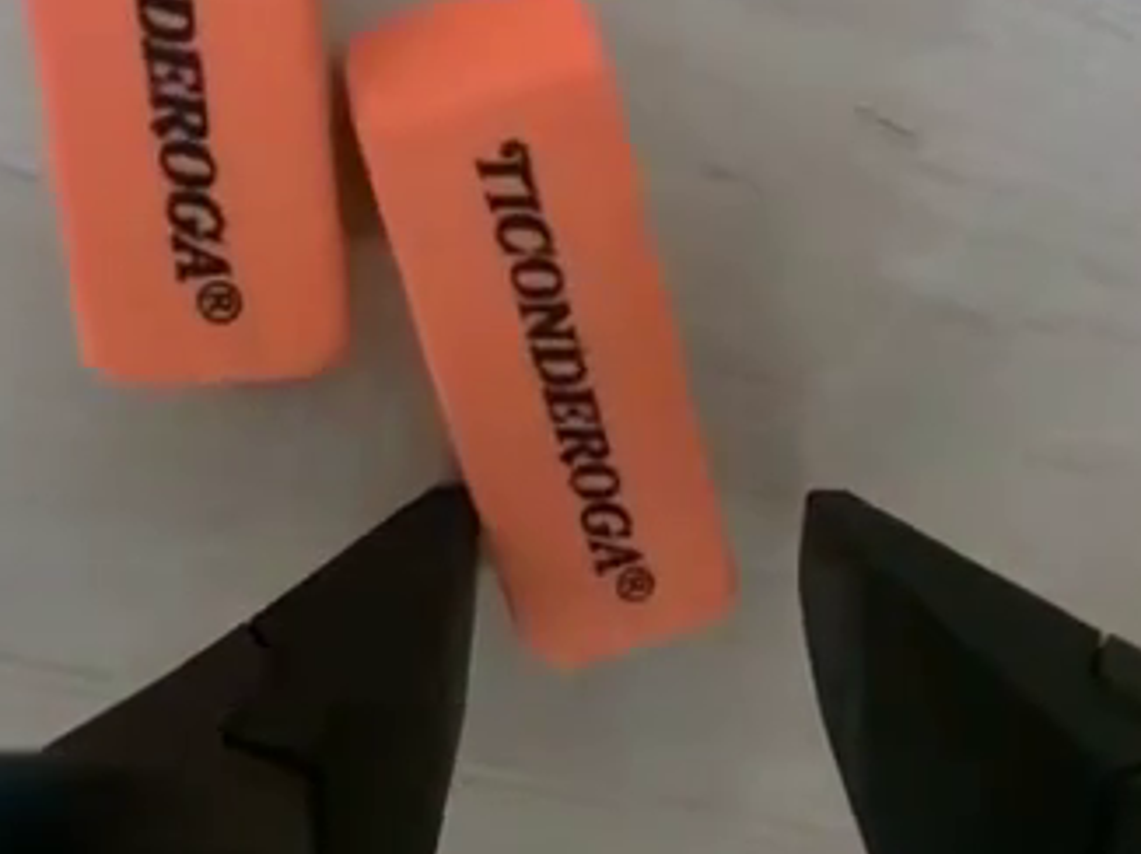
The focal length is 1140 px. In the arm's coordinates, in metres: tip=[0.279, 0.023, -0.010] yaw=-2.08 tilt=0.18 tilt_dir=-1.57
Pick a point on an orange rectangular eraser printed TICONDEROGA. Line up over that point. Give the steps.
Orange rectangular eraser printed TICONDEROGA: pixel (544, 309)
Going straight down, the gripper lands at: (633, 534)
Gap right in the image: about -0.010 m
Gap up in the image: about 0.026 m
Image right, in the arm's axes = (cos(yaw), sin(yaw)) = (cos(-2.08), sin(-2.08)) = (-0.487, -0.873)
Image up, in the arm's axes = (-sin(yaw), cos(yaw)) = (0.873, -0.487)
Move = gap right * image right + gap up * image up = -0.010 * (-0.487, -0.873) + 0.026 * (0.873, -0.487) = (0.028, -0.004) m
Target = tip + move = (0.279, 0.023) + (0.028, -0.004) = (0.307, 0.019) m
Length of the move = sqrt(0.028^2 + (-0.004)^2) = 0.028 m
Lined up to begin with (within 0.02 m)? 0.028 >= 0.02, so no
